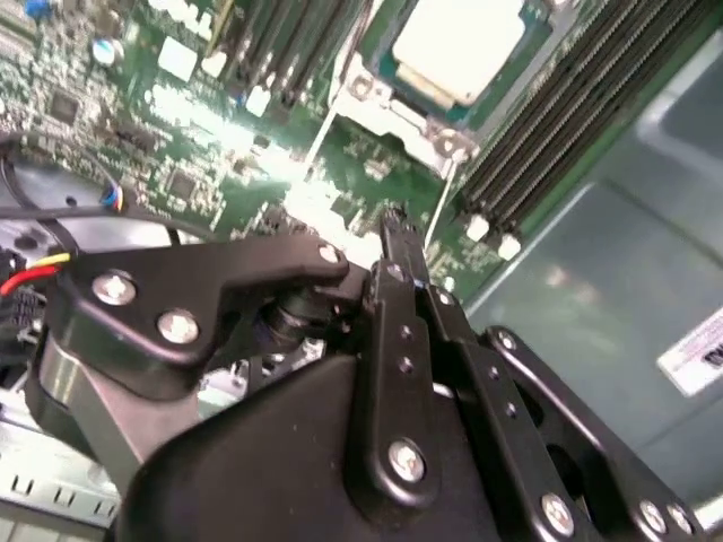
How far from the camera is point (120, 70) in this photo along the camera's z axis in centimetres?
18.9

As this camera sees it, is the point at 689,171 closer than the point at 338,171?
Yes

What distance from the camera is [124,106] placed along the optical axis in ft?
0.65

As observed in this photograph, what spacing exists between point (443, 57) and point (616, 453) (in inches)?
6.10

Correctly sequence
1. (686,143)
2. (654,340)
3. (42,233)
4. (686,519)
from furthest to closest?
(42,233) > (686,143) > (654,340) > (686,519)

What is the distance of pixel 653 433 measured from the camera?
135 mm

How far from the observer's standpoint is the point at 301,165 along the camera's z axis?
8.38 inches

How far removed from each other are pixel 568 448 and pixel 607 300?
0.09 meters

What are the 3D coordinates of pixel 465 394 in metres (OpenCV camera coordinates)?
(0.022, 0.026, 0.092)

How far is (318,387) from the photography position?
0.08 m

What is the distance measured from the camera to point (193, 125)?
202mm

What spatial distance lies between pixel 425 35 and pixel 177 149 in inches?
4.77

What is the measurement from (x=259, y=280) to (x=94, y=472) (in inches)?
6.86

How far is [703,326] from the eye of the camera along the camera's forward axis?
137 millimetres

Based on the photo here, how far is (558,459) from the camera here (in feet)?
0.33

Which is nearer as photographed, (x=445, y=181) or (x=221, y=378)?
(x=221, y=378)

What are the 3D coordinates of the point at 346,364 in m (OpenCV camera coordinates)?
(-0.003, 0.019, 0.088)

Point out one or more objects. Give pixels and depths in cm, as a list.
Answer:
- cpu (459,46): 18.0 cm
